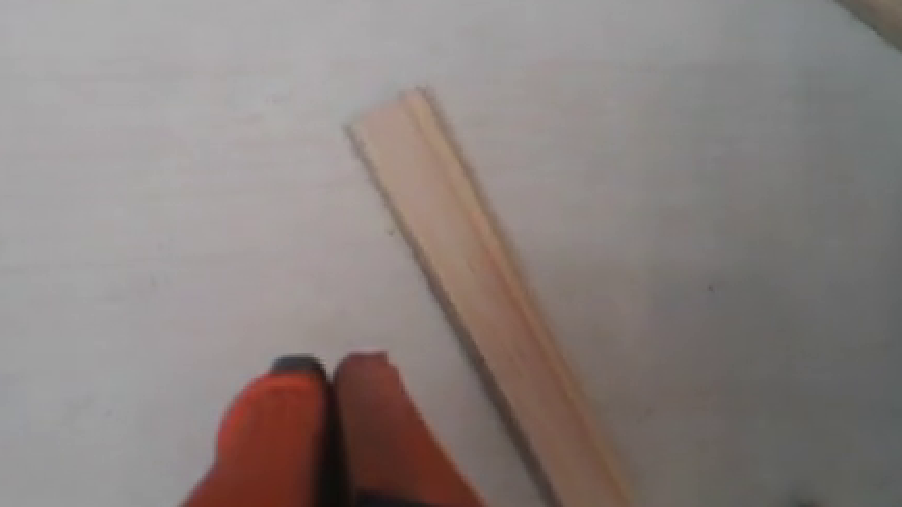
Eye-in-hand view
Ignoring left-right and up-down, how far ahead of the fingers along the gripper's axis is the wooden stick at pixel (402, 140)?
11.1cm
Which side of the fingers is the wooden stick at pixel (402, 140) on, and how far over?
Right: 1.6cm
